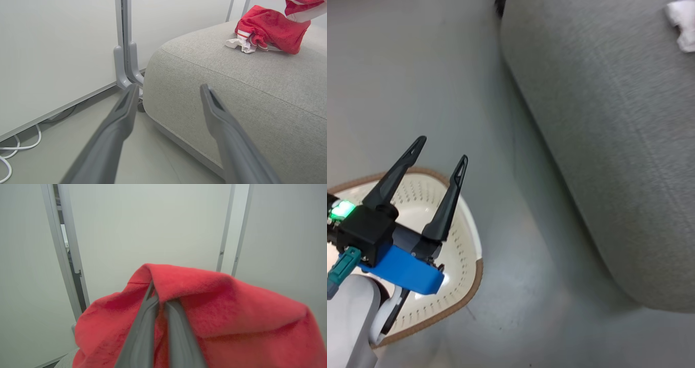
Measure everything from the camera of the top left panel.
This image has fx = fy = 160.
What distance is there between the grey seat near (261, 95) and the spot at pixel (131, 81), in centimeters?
62.4 centimeters

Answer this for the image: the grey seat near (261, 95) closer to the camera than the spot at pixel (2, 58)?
yep

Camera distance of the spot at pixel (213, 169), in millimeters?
447 millimeters

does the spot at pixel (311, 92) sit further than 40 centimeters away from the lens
nope

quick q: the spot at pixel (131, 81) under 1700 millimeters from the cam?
yep

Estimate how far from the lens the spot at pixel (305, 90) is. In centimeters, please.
27.1 centimeters

